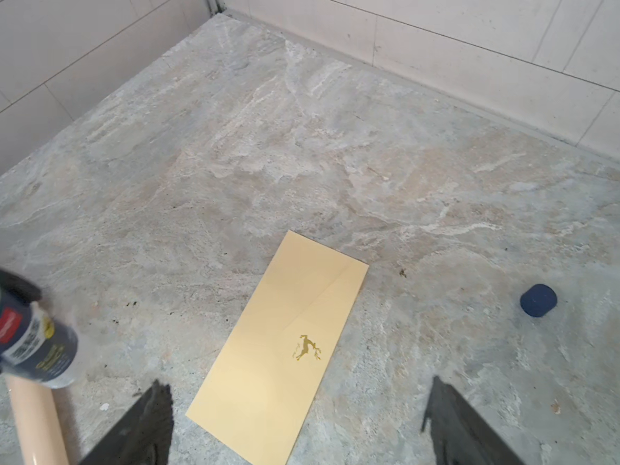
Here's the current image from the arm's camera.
If the small dark blue cap at x=539, y=300 tows the tan rectangular paper envelope behind it, which way is the pair heading in the image, left or right?

right

From the camera, which is not to the left of the other, the small dark blue cap at x=539, y=300 or the tan rectangular paper envelope?

the small dark blue cap

